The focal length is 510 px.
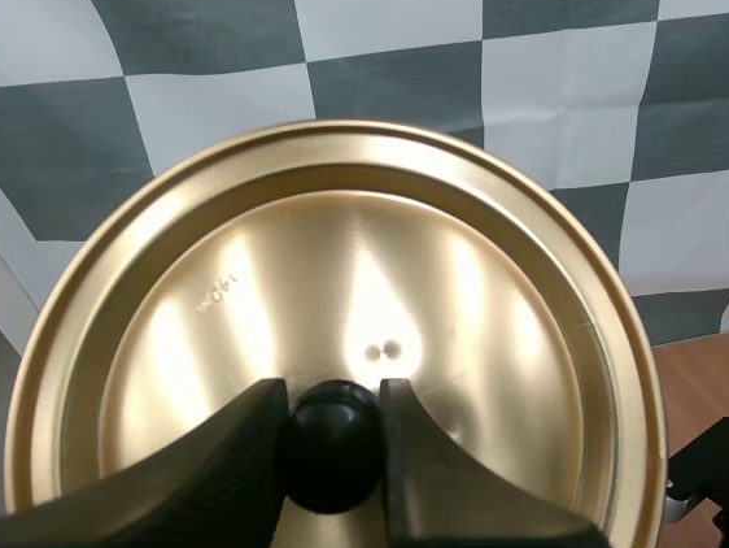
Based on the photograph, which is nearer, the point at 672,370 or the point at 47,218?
the point at 47,218

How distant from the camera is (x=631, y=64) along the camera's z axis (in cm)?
45.1

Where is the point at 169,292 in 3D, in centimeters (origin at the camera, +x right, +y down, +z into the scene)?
(-5.9, 0.6, 15.7)

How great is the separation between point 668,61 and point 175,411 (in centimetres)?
50.8

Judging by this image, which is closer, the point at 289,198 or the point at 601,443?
the point at 601,443

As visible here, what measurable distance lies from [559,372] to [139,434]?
4.94 inches

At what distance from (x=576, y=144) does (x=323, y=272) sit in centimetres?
42.8

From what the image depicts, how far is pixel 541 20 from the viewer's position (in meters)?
0.43

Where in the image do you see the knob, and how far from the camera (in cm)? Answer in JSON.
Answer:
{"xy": [332, 443], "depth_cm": 11.7}

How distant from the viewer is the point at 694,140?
1.605 ft

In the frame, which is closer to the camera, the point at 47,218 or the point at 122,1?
the point at 122,1

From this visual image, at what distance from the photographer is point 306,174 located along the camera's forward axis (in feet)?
0.52

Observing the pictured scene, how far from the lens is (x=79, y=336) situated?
14.6cm

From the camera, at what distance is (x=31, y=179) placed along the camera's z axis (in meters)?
0.47

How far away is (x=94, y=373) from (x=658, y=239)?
576 millimetres

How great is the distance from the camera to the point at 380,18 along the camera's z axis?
1.391ft

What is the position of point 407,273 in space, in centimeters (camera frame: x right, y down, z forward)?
(1.3, 0.0, 15.5)

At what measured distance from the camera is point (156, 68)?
42.6 cm
